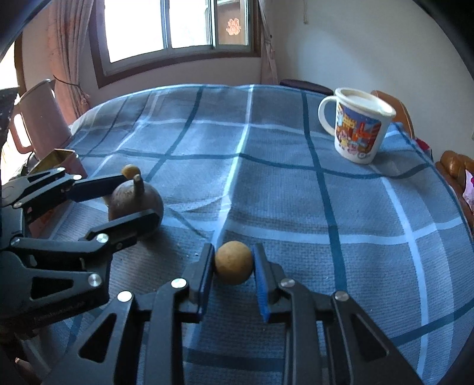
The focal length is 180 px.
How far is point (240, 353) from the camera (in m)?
0.087
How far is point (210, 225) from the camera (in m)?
0.155
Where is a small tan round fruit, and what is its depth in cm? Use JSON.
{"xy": [234, 262], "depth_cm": 10.3}
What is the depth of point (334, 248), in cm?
13.6
